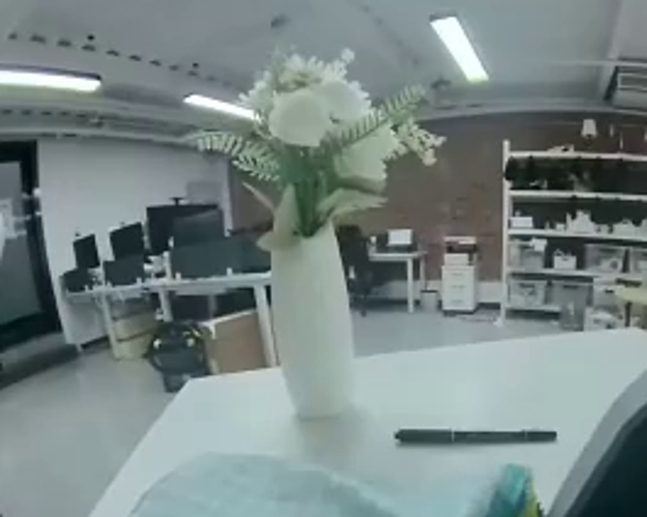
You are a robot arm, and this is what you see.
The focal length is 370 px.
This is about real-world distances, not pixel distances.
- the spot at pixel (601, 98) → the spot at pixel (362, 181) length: 5.02 m
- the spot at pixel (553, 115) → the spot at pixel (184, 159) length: 4.97 m
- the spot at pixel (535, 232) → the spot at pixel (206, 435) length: 4.18 m
